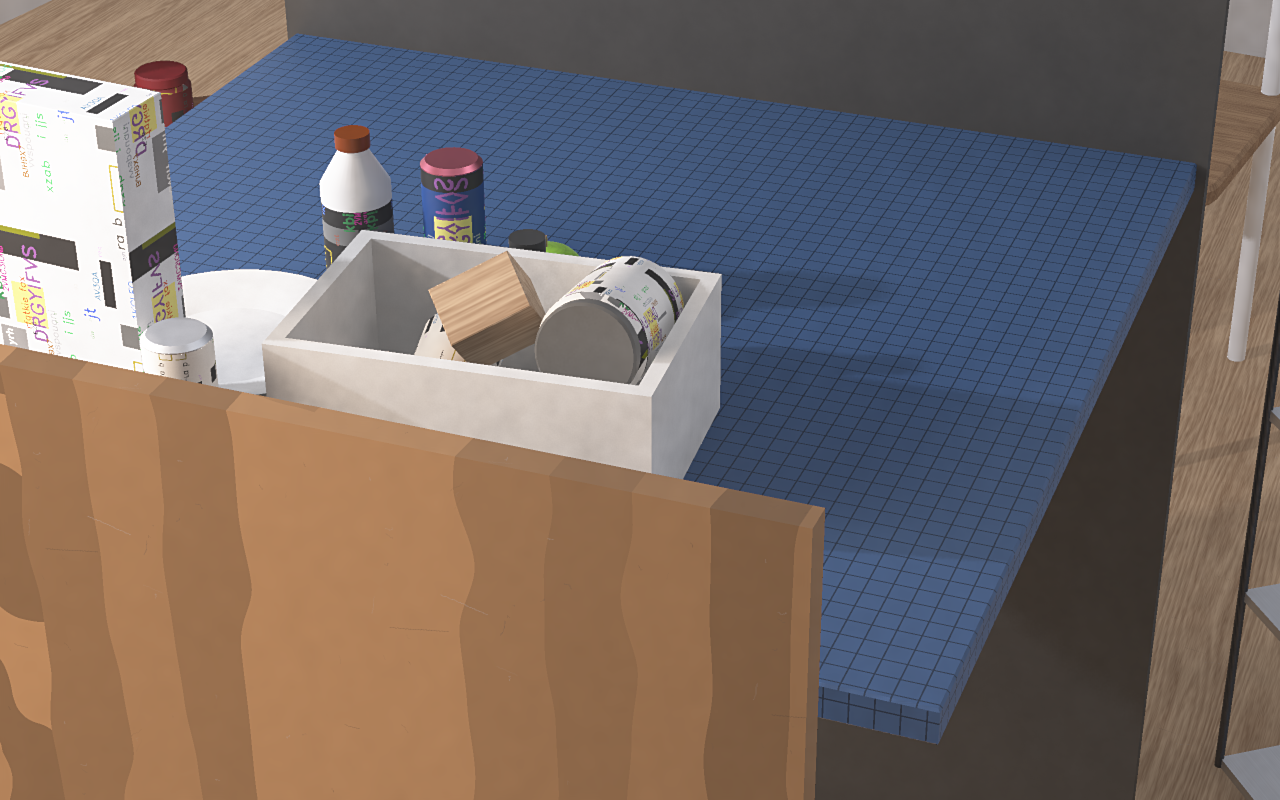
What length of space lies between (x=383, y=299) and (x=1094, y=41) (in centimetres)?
78.4

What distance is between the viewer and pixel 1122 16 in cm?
232.8

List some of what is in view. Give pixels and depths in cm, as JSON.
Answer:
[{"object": "block", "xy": [489, 310], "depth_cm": 181.3}]

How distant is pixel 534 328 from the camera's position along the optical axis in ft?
6.040

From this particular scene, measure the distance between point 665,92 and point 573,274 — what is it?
0.648 meters

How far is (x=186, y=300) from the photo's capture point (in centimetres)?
211.2

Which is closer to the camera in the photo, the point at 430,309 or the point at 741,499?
the point at 741,499

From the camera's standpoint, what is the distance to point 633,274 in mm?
1856

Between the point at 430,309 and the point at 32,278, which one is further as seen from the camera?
the point at 430,309

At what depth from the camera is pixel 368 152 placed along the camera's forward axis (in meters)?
2.078

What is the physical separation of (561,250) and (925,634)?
1.800ft

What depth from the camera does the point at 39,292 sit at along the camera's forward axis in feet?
6.075

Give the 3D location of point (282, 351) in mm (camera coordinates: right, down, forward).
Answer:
(-264, -36, 1810)

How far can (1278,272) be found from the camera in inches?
165.66

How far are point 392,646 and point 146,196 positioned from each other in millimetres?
613

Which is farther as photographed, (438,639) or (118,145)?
(118,145)

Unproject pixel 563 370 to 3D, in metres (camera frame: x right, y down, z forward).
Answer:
(-0.056, -0.022, 1.798)

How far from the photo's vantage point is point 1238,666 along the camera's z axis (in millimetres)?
3218
